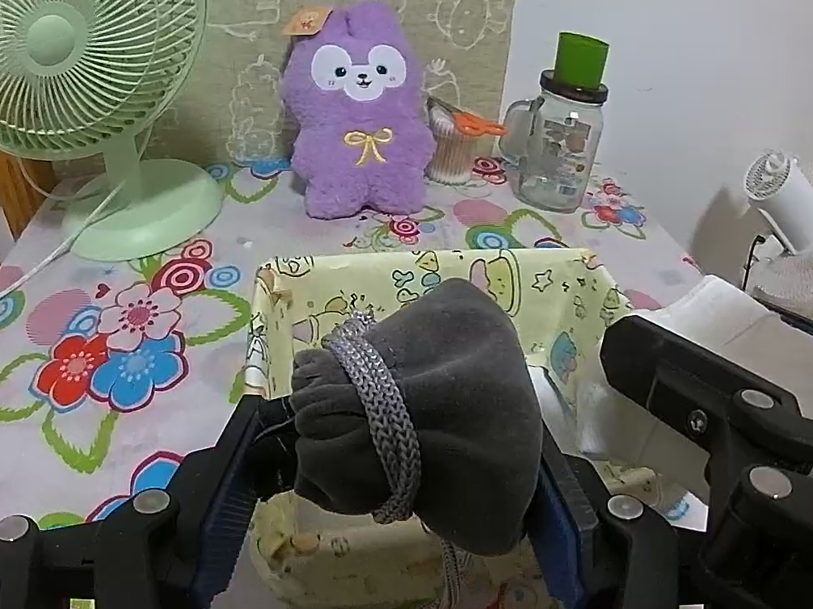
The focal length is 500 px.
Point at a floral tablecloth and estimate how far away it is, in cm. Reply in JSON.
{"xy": [94, 360], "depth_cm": 31.3}
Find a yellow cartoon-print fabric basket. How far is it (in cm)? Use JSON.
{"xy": [280, 296], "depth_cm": 25.3}
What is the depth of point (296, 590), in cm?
15.6
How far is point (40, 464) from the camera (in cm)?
24.0
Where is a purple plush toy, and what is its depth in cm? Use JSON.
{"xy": [361, 117], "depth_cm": 43.9}
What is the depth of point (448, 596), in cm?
20.2
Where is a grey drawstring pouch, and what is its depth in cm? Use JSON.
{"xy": [427, 407], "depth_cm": 8.9}
